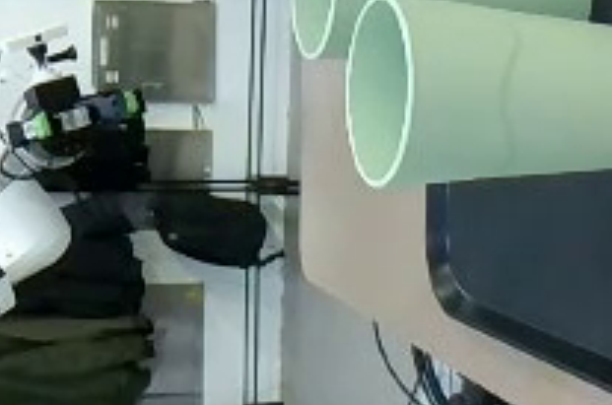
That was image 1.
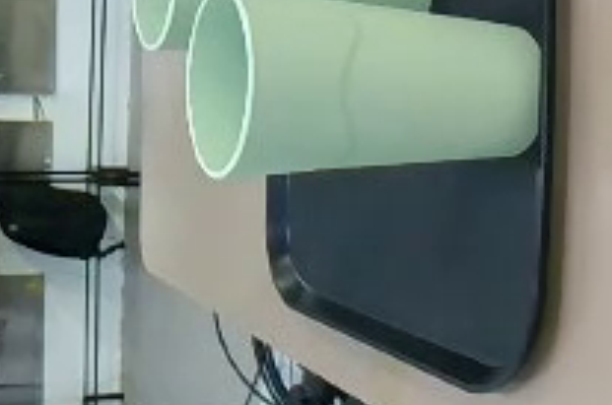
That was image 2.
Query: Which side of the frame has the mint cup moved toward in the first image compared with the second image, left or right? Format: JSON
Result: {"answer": "right"}
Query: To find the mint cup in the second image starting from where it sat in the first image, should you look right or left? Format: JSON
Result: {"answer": "left"}
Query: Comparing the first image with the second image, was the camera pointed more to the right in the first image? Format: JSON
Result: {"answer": "no"}
